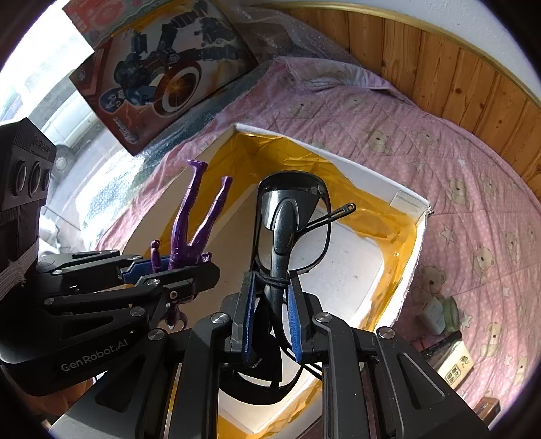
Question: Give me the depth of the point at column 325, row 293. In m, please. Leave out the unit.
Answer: 0.234

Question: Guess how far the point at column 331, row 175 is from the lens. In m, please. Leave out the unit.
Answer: 0.199

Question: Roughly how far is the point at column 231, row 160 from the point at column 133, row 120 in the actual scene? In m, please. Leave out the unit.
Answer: 0.381

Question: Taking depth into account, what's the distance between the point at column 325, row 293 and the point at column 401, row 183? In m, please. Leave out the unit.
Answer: 0.209

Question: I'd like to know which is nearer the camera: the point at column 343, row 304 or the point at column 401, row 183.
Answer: point at column 343, row 304

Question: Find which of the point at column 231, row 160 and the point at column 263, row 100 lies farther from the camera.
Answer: point at column 263, row 100

